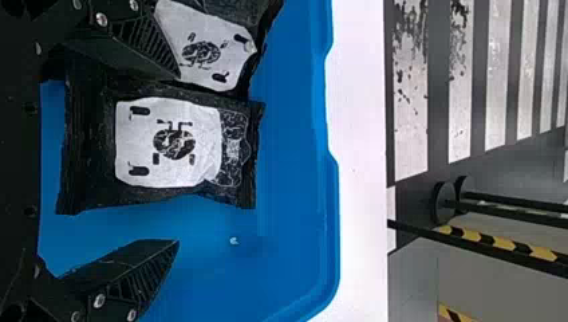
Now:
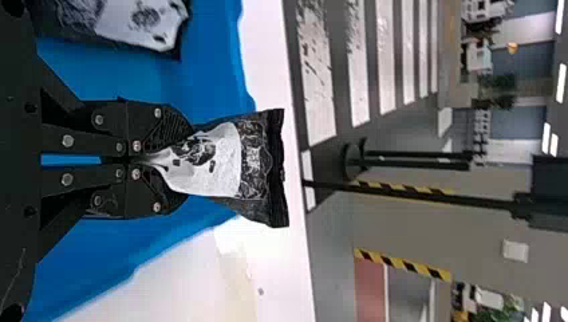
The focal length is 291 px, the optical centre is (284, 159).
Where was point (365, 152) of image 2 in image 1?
[461, 193]
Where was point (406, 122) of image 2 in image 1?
[518, 162]
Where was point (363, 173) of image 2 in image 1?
[458, 218]
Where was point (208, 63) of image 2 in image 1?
[280, 108]
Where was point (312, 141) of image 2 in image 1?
[399, 176]
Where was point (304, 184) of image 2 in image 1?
[388, 224]
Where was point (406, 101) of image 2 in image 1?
[520, 136]
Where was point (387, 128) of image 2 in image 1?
[492, 167]
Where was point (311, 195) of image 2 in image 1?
[392, 236]
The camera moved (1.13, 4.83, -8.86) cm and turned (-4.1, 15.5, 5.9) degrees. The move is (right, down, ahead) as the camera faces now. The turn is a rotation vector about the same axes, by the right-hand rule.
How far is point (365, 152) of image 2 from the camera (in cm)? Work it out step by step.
In image 1: (461, 193)
Lens distortion: small
With the camera's turn undone = (461, 193) rotated by (4.1, -15.5, -5.9) degrees = (367, 157)
Disparity in y = 157 - 152 = 5 px, too small to triangulate
Depth ≈ 270.1 cm
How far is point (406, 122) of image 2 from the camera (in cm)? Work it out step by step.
In image 1: (518, 162)
Lens distortion: small
With the camera's turn undone = (518, 162) rotated by (4.1, -15.5, -5.9) degrees = (408, 125)
Disparity in y = 125 - 122 = 3 px, too small to triangulate
Depth ≈ 393.4 cm
